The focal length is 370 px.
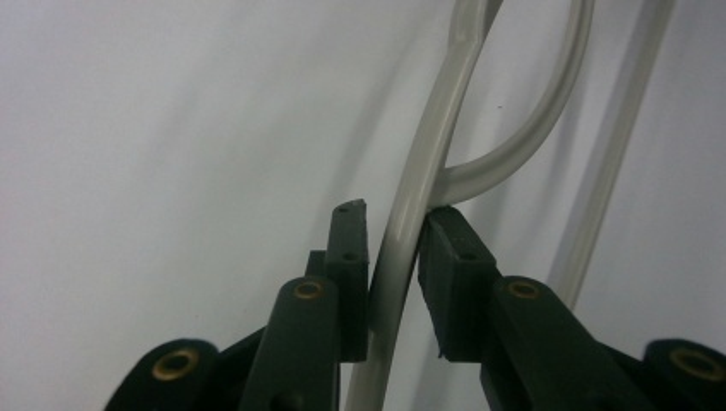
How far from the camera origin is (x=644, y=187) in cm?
15.5

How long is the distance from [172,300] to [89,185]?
82 millimetres

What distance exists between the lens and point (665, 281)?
0.14 metres

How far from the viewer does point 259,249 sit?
0.17 meters

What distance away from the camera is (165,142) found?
0.19m

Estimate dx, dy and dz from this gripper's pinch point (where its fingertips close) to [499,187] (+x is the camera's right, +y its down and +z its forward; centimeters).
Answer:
(5.0, -1.5, 5.0)

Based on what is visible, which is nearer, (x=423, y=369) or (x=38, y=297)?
(x=423, y=369)

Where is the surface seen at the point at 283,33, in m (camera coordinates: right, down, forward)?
(-0.045, -0.096, 0.207)

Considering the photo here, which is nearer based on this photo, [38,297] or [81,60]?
[38,297]

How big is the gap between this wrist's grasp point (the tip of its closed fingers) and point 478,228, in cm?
6.0

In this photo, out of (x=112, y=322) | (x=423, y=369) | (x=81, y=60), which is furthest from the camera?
(x=81, y=60)

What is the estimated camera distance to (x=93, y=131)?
20.3 centimetres

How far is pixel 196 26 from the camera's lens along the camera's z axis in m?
0.22

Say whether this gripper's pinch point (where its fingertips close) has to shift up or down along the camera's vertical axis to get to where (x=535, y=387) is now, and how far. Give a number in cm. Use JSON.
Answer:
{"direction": "down", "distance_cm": 1.8}

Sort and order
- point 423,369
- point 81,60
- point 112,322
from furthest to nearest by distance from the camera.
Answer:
point 81,60 > point 112,322 > point 423,369

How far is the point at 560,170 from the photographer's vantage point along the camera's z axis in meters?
0.16

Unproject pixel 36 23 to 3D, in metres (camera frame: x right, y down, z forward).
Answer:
(-0.208, -0.117, 0.236)

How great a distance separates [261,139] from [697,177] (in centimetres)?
19.5

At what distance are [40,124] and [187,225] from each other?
0.12 meters

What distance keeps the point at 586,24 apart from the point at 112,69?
0.26 meters

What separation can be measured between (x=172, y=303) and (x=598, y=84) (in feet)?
0.72

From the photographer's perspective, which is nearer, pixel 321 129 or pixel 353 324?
pixel 353 324

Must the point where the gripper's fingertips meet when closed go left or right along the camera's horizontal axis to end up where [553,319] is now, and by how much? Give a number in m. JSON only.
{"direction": "right", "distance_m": 0.023}

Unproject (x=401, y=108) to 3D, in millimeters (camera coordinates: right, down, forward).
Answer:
(19, -47, 182)

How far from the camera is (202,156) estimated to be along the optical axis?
0.19 metres

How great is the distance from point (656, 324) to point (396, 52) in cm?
16.5

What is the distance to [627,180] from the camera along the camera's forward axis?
0.514ft
